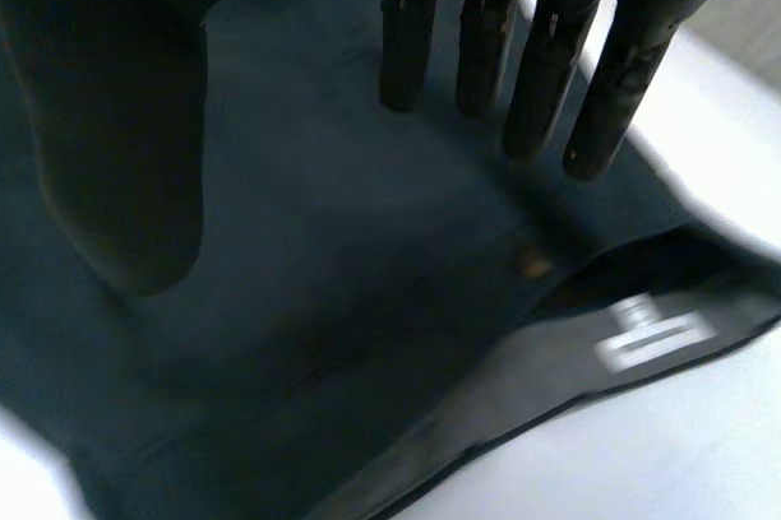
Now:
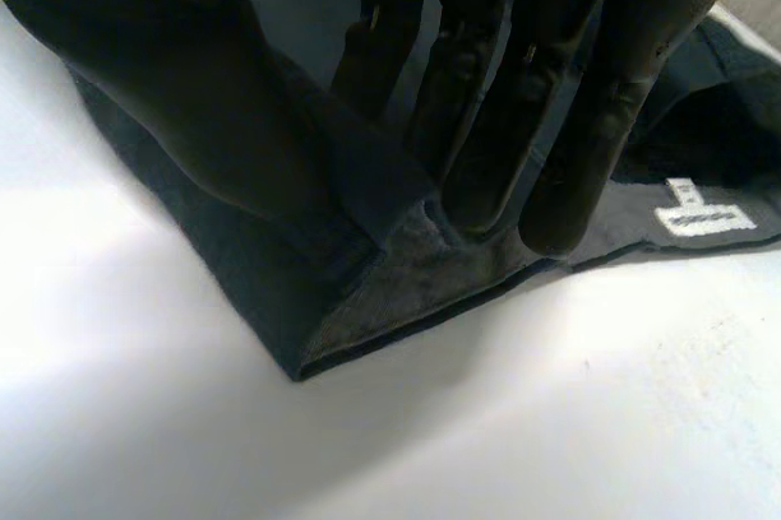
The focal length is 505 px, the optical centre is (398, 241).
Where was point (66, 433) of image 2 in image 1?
out of view
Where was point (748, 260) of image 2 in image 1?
[671, 390]
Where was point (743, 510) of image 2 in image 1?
out of view
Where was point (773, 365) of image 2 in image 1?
[688, 513]
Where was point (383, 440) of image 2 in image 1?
out of view
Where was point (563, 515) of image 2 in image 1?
out of view
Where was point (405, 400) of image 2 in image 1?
out of view
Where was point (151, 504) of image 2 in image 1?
out of view
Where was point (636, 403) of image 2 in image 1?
out of view
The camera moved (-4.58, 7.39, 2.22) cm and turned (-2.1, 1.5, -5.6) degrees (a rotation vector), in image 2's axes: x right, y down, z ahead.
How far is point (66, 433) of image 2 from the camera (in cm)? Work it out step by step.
In image 1: out of view, so can't triangulate
Depth ≈ 11.3 cm
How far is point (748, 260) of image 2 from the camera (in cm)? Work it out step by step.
In image 1: (671, 390)
Lens distortion: small
With the camera's turn undone = (671, 390) rotated by (2.1, -1.5, 5.6) degrees = (637, 393)
Shift in y = 393 - 260 = 133 px
Pixels from centre = 393 - 241 = 152 px
Depth = (focal length * move down - pixels from centre * move ahead) / shift = (505 * 7.39 - 152 * 2.22) / 133 = (3731.95 - 337.44) / 133 = 3394.51 / 133 = 25.5 cm
